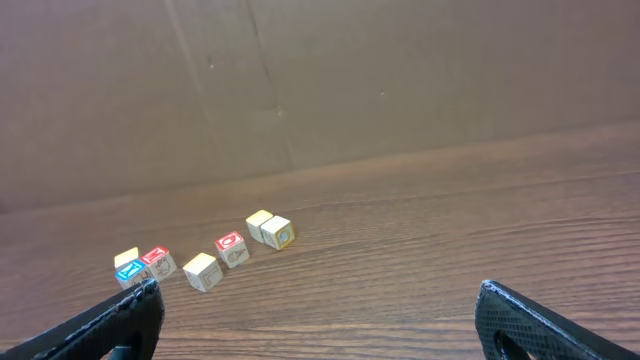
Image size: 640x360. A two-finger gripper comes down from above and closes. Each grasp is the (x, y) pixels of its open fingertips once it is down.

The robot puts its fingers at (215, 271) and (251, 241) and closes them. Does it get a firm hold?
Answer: No

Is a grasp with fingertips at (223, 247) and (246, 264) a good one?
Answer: Yes

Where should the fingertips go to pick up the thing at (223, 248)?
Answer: [[213, 258], [258, 245]]

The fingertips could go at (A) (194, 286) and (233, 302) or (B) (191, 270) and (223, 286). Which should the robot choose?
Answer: B

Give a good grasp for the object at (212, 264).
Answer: [[183, 274], [225, 288]]

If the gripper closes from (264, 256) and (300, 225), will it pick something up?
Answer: Yes

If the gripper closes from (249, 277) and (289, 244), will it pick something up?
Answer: No

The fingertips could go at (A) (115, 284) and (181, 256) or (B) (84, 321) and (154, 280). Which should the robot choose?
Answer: A

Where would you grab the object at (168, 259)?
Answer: [[115, 288], [175, 254]]

